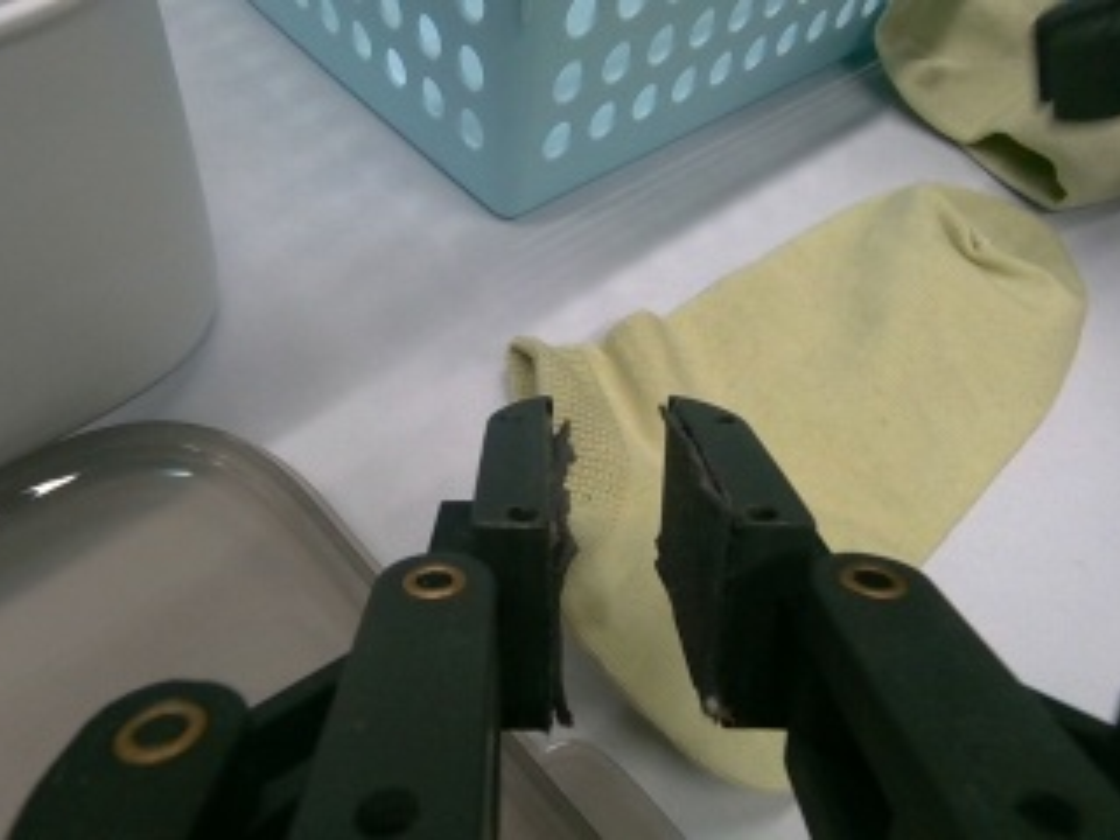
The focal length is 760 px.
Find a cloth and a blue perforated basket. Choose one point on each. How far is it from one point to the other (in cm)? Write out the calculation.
Cloth: pixel (883, 341), depth ≈ 17.2 cm
Blue perforated basket: pixel (533, 92), depth ≈ 16.1 cm
Gap in the image plane ≈ 9.5 cm
Depth gap = 17.2 − 16.1 = 1.1 cm
Distance = √(gap in the image plane² + depth gap²) = √(9.5² + 1.1²) = 9.6 cm
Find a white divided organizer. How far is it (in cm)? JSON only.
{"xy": [5, 236], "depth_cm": 10.5}
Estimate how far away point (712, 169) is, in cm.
21.5
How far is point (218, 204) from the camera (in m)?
0.19
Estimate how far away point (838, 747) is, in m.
0.07
